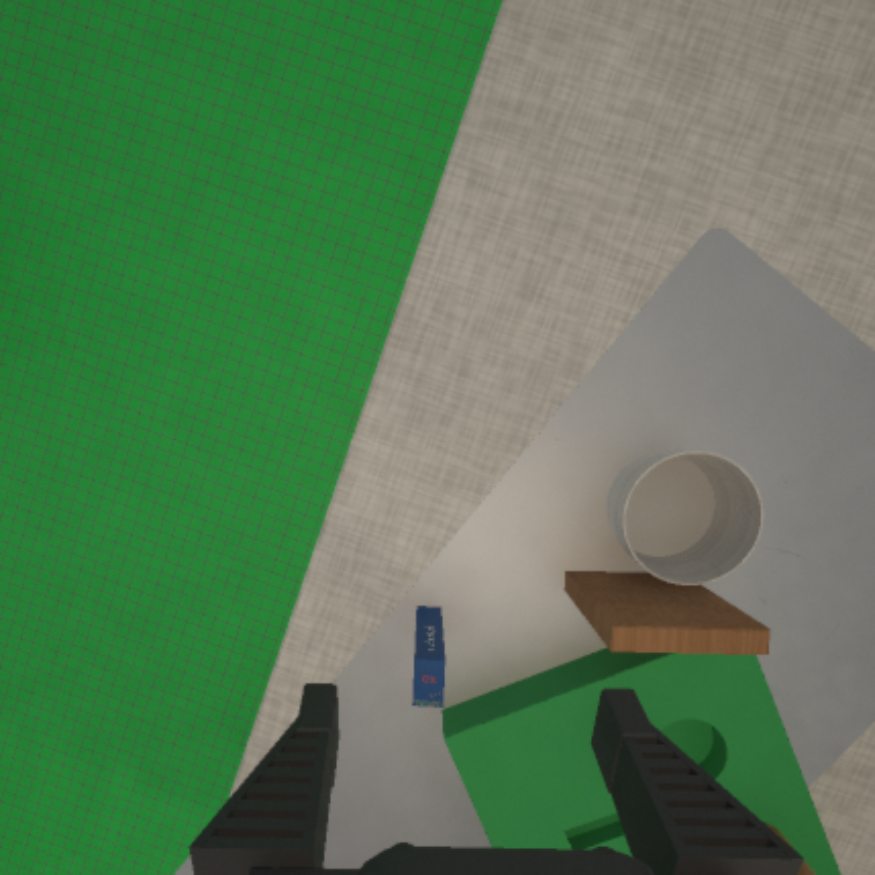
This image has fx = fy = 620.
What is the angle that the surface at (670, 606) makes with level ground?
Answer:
90 deg
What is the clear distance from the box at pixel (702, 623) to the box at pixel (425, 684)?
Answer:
73 mm
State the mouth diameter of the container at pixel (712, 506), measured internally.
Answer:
66 mm
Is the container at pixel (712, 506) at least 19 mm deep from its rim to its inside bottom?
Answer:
Yep
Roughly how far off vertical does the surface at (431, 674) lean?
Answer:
89 deg
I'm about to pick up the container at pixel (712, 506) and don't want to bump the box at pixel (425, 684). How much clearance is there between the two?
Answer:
104 mm
